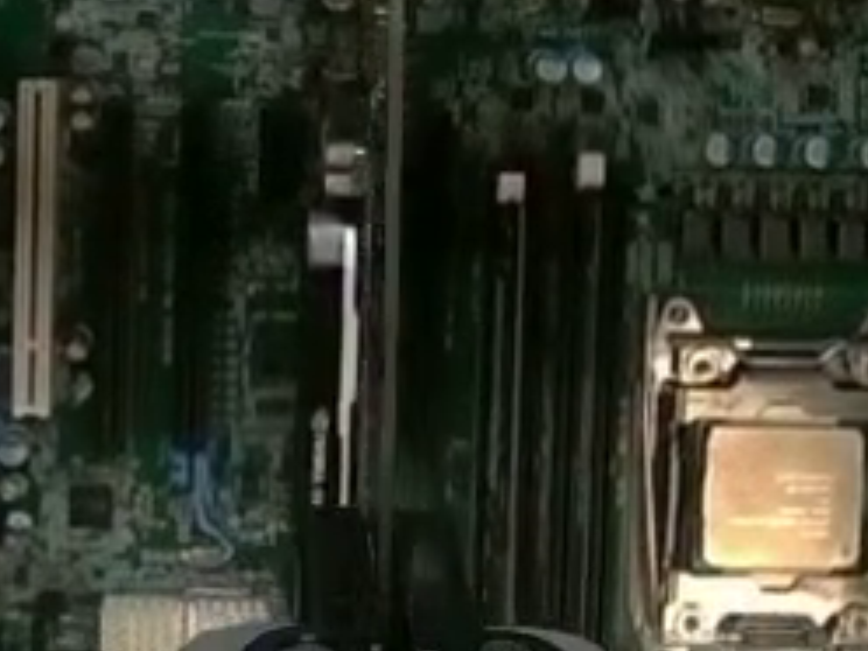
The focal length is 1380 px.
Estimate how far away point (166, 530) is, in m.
0.365
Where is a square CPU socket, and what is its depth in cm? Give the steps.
Location: (782, 488)
Endpoints: (701, 498), (866, 498)
Span in pixels = 866 − 701 = 165 px
Real span ≈ 4.5 cm
Distance = focal length × real span / span in pixels = 1380 × 4.5 / 165 = 37.6 cm
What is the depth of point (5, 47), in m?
0.360
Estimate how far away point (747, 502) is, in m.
0.363
